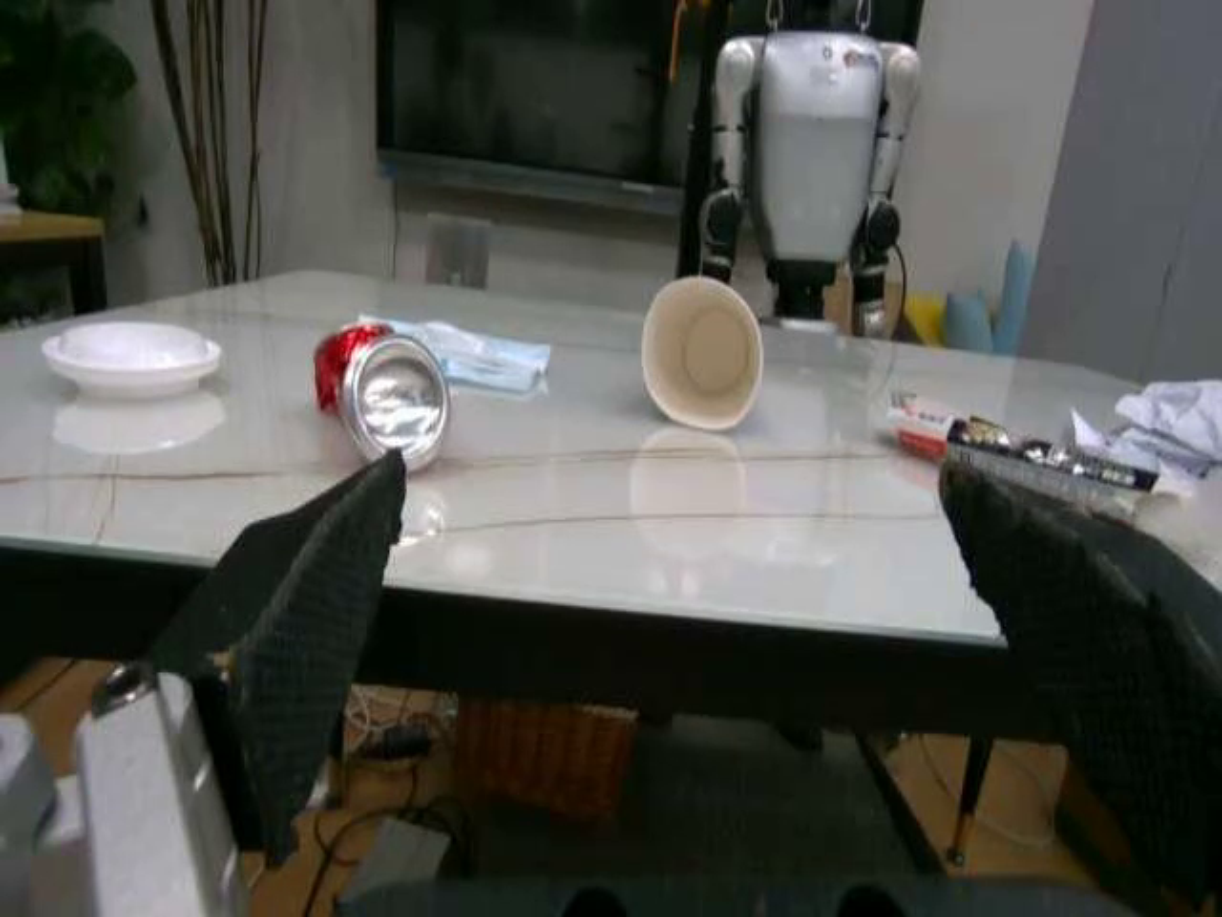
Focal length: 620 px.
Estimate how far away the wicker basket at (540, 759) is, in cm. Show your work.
Real size ≈ 29.1 cm
Endpoints: (457, 754), (627, 765)
Size in pixels = sqrt((627 - 457)^2 + (765 - 754)^2) = 170 px
Depth = focal length * real size / size in pixels = 620 * 29.1 / 170 = 106.1 cm
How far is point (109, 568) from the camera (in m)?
0.24
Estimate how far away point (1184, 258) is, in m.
1.33
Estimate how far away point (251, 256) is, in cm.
236.1
